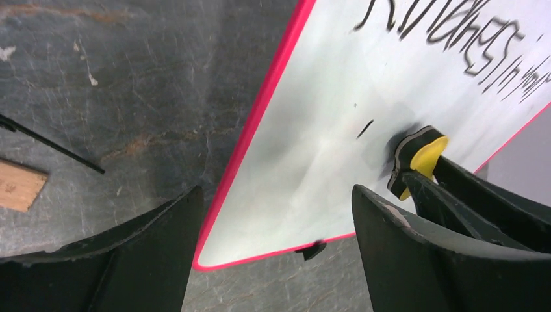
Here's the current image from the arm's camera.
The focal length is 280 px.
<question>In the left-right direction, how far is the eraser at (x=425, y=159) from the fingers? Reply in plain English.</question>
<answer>My estimate is 0.115 metres to the right.</answer>
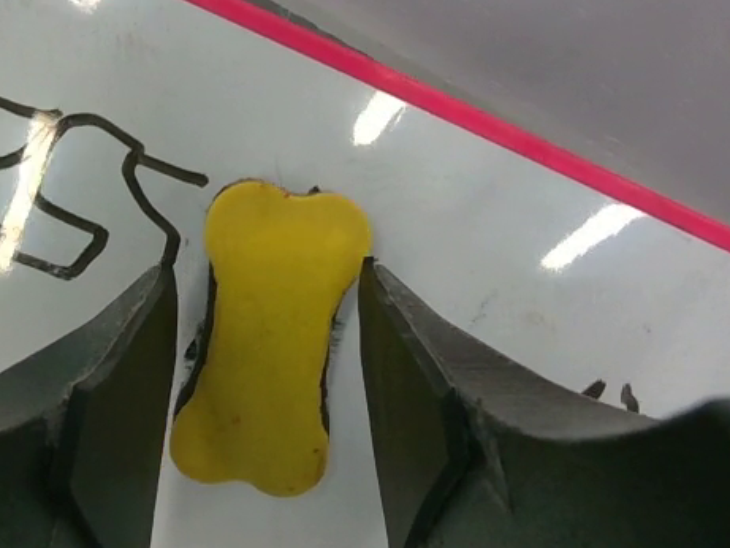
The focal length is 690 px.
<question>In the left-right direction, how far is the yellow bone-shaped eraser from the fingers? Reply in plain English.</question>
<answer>My estimate is 0.001 metres to the right.</answer>
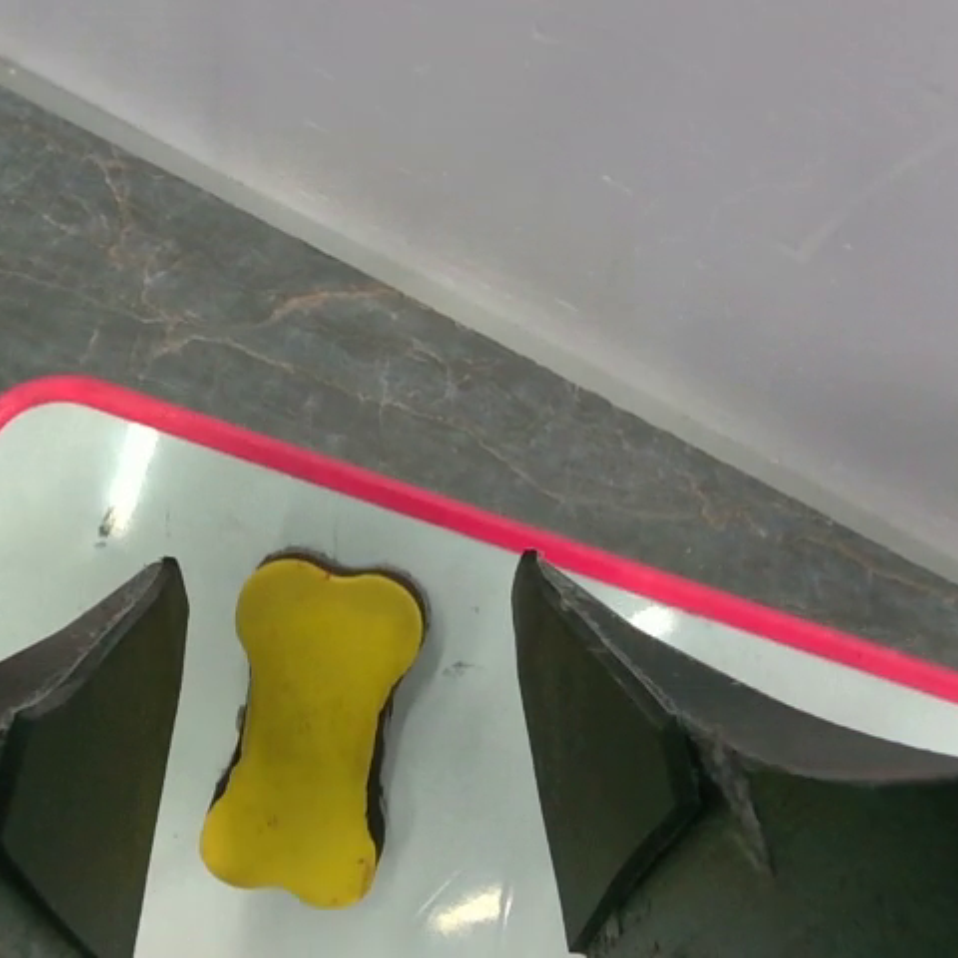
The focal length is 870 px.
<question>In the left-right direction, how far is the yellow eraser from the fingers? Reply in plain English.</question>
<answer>My estimate is 0.008 metres to the left.</answer>
